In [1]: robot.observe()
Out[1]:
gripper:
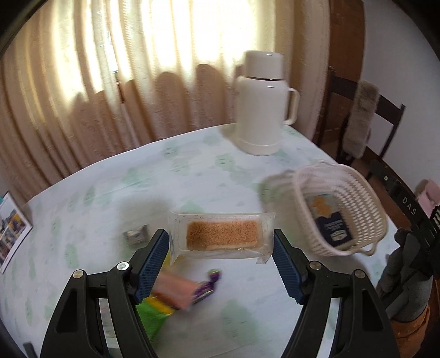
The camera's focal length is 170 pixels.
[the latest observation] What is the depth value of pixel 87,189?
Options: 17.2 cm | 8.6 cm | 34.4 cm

34.4 cm

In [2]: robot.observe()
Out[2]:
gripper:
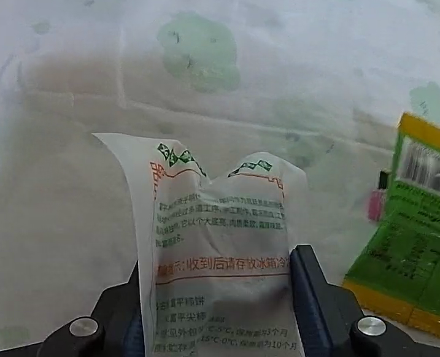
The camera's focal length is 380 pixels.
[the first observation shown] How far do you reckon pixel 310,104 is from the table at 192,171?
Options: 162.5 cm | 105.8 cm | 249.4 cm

105.8 cm

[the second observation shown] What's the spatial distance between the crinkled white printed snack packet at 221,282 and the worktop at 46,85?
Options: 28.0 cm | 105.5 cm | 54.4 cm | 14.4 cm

14.4 cm

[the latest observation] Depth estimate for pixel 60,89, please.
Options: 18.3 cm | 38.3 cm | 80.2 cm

18.3 cm

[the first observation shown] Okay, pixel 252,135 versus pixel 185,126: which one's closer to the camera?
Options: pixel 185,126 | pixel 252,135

pixel 252,135

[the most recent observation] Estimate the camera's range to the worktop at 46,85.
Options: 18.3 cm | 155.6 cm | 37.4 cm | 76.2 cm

18.3 cm

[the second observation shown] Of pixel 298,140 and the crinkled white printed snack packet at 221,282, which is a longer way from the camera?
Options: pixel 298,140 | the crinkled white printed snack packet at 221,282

pixel 298,140

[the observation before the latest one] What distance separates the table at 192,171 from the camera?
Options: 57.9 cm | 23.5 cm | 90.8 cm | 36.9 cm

36.9 cm

